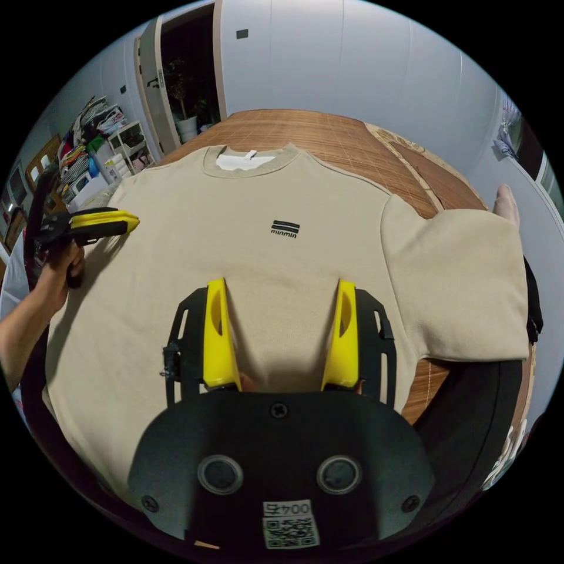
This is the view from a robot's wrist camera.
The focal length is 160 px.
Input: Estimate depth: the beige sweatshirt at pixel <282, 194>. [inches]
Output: Depth: 10 inches.
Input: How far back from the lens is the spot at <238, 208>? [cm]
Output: It's about 23 centimeters away.
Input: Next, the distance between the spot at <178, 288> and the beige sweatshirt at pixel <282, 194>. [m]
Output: Looks like 0.21 meters.
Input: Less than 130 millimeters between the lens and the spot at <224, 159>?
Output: No.
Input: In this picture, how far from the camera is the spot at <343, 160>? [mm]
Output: It's roughly 331 millimeters from the lens.
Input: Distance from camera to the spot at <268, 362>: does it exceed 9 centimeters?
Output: Yes.
